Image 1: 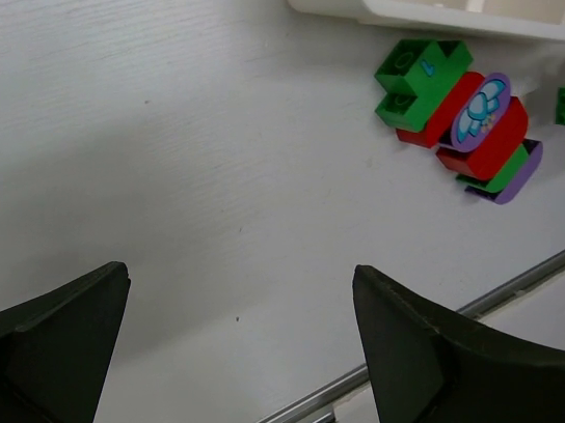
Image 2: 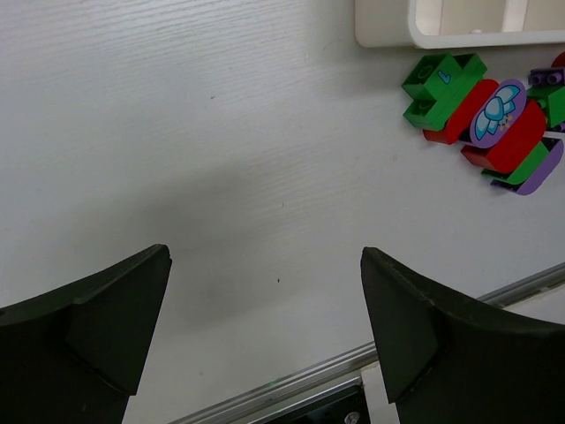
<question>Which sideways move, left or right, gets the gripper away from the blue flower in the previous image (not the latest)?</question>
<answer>left</answer>
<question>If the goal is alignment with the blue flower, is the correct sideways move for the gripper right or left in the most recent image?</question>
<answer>right</answer>
